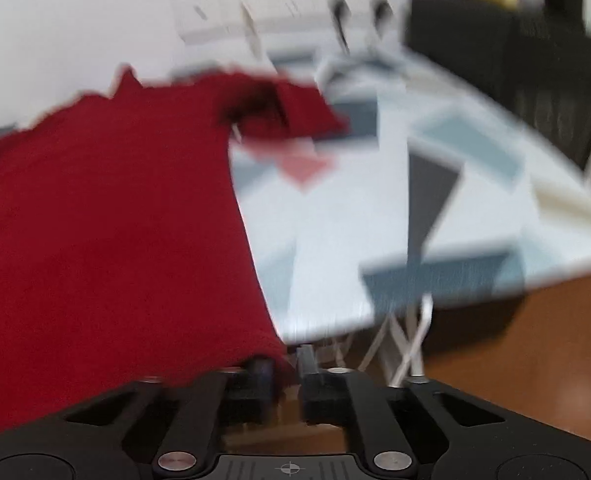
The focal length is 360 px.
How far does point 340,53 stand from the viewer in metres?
0.66

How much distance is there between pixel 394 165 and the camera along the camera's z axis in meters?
0.32

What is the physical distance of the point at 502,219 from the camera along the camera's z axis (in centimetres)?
25.6

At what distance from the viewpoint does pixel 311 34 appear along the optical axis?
651 mm

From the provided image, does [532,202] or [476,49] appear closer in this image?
[532,202]

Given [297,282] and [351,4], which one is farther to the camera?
[351,4]

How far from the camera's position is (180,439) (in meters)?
0.06

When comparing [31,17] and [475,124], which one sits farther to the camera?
[31,17]

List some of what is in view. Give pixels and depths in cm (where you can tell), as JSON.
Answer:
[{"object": "red garment", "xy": [97, 229]}, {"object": "ironing board", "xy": [450, 200], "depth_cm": 27.7}, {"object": "wooden floor", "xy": [573, 391]}]

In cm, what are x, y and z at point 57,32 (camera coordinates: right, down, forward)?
(-45.1, -41.4, 51.5)

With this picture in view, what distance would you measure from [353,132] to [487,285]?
226 mm

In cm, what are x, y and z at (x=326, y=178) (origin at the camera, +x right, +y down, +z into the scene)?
(2.6, -5.2, 30.8)

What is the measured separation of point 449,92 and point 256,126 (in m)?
0.30

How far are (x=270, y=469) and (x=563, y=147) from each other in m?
0.76

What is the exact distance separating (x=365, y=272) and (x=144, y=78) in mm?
636

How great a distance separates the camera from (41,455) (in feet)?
0.15

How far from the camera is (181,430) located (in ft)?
0.21

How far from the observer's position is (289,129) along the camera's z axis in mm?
364
